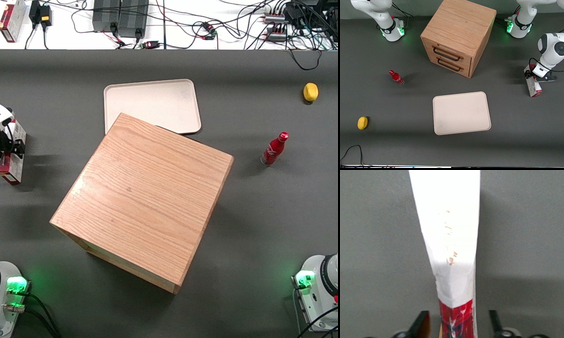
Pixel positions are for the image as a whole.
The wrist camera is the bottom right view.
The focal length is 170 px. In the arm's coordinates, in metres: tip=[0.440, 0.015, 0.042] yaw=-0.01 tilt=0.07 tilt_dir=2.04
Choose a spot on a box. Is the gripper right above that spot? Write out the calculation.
Box: at (446, 241)
Going straight down, the gripper lands at: (456, 317)
Error right in the image ≈ 0.004 m
Error up in the image ≈ 0.070 m
Image right, in the arm's axes = (cos(yaw), sin(yaw)) = (cos(-0.01), sin(-0.01)) = (1.000, -0.010)
Image up, in the arm's axes = (-sin(yaw), cos(yaw)) = (0.010, 1.000)
Move = error right × image right + error up × image up = 0.004 × (1.000, -0.010) + 0.070 × (0.010, 1.000) = (0.005, 0.070) m
Target = tip + move = (0.440, 0.015) + (0.005, 0.070) = (0.445, 0.085) m
Distance to move = √(0.005² + 0.070²) = 0.070 m
Lined up (within 0.02 m)? 0.070 ≥ 0.02, so no
